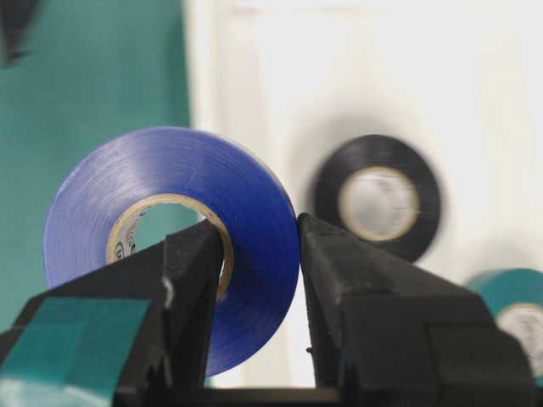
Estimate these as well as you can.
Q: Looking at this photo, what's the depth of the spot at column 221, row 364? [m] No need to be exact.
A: 0.15 m.
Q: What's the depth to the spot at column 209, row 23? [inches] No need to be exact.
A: 10 in.
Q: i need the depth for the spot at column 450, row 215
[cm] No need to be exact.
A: 30 cm.
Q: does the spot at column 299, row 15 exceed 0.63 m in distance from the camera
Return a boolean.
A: False
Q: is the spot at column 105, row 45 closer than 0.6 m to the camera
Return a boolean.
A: True
